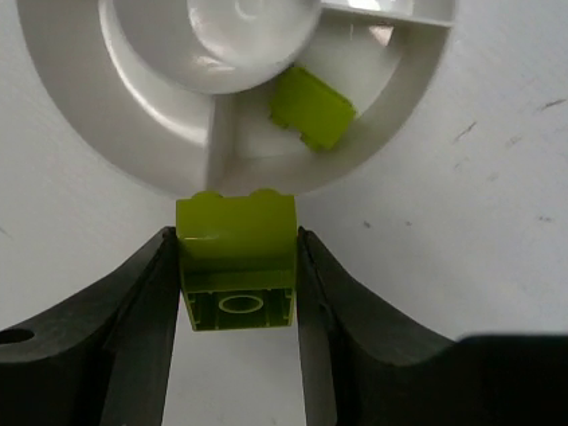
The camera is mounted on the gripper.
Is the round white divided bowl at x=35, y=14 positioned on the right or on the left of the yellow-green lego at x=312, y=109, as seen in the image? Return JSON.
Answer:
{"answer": "left"}
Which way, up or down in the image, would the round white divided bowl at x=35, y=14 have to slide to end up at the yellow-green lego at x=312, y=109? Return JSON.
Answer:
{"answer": "down"}
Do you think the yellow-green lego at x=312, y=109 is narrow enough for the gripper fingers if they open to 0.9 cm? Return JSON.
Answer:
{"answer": false}
